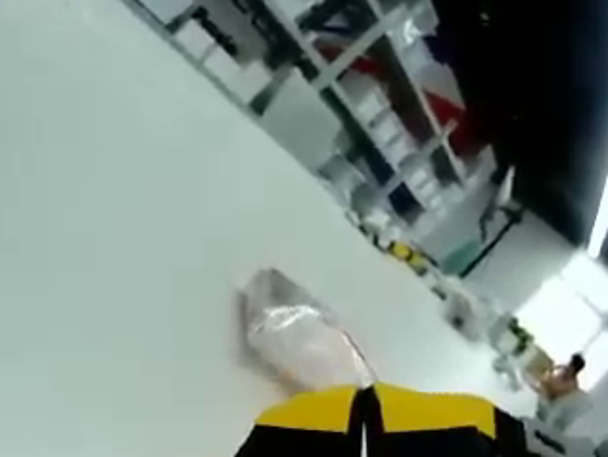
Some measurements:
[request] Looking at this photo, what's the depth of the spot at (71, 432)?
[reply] 0.08 m
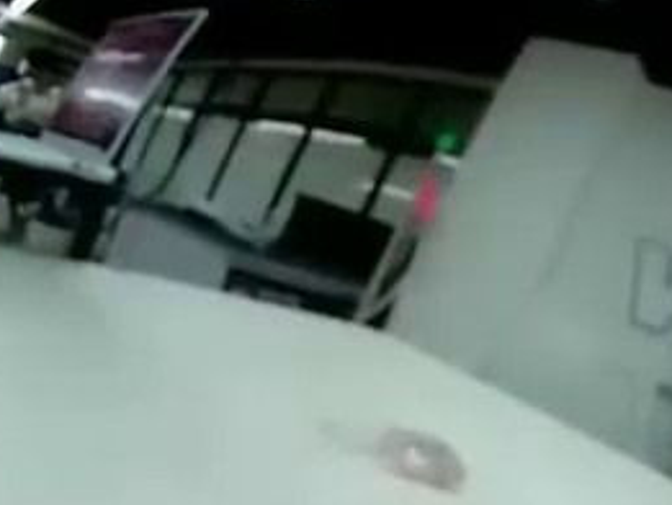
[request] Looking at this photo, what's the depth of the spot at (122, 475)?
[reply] 0.26 m
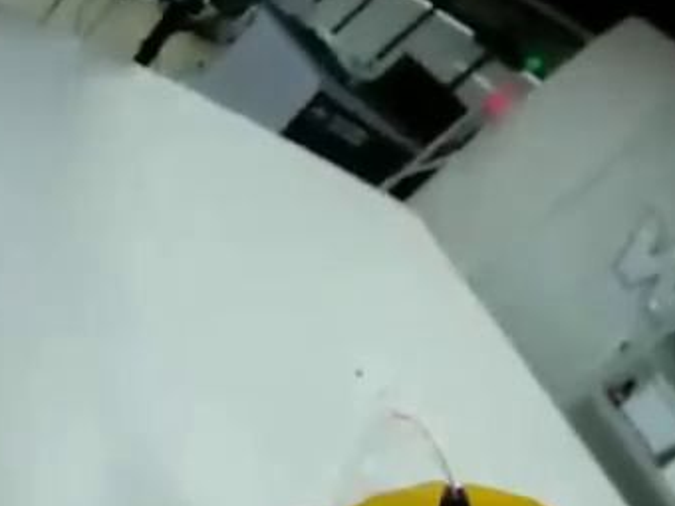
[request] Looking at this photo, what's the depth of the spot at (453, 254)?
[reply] 2.68 m
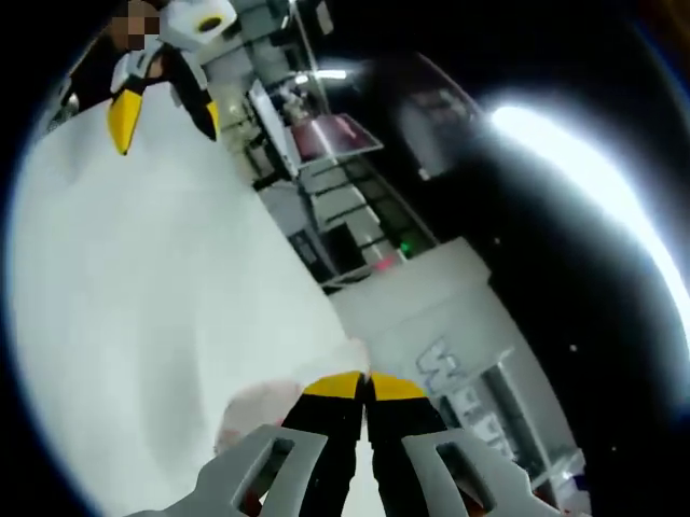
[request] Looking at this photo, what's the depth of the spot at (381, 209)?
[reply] 4.46 m
